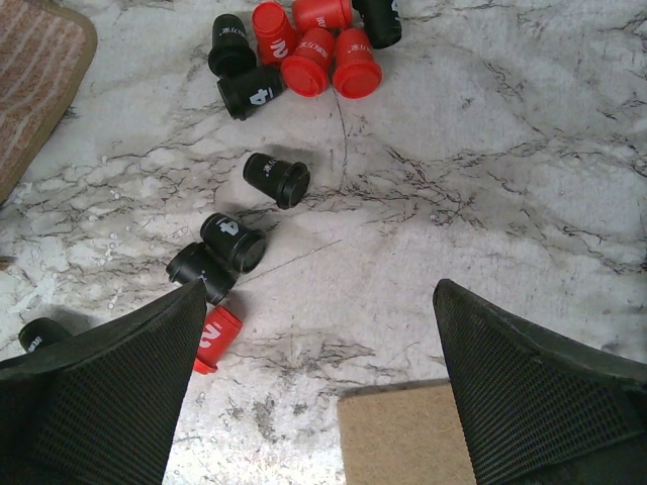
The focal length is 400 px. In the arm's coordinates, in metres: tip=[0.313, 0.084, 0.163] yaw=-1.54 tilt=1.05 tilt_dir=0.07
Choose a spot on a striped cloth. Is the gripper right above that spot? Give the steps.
Striped cloth: at (48, 40)
Spot straight below the gripper: (334, 302)
Offset right in the picture ≈ -0.238 m
Offset up in the picture ≈ 0.216 m
Picture right, in the arm's axes = (cos(yaw), sin(yaw)) = (cos(-1.54), sin(-1.54)) = (0.031, -1.000)
Picture up, in the arm's axes = (-sin(yaw), cos(yaw)) = (1.000, 0.031)
Move = offset right × picture right + offset up × picture up = -0.238 × (0.031, -1.000) + 0.216 × (1.000, 0.031) = (0.209, 0.245) m
Target = tip + move = (0.313, 0.084) + (0.209, 0.245) = (0.522, 0.329) m
Length of the move = √(0.209² + 0.245²) = 0.322 m
Lined up (within 0.02 m)? 0.322 ≥ 0.02, so no
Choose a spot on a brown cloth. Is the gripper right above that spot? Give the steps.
Brown cloth: at (402, 439)
Spot straight below the gripper: (334, 302)
Offset right in the picture ≈ 0.048 m
Offset up in the picture ≈ -0.095 m
Picture right, in the arm's axes = (cos(yaw), sin(yaw)) = (cos(-1.54), sin(-1.54)) = (0.031, -1.000)
Picture up, in the arm's axes = (-sin(yaw), cos(yaw)) = (1.000, 0.031)
Move = offset right × picture right + offset up × picture up = 0.048 × (0.031, -1.000) + (-0.095) × (1.000, 0.031) = (-0.094, -0.051) m
Target = tip + move = (0.313, 0.084) + (-0.094, -0.051) = (0.219, 0.033) m
Length of the move = √((-0.094)² + (-0.051)²) = 0.107 m
Lined up (within 0.02 m)? 0.107 ≥ 0.02, so no
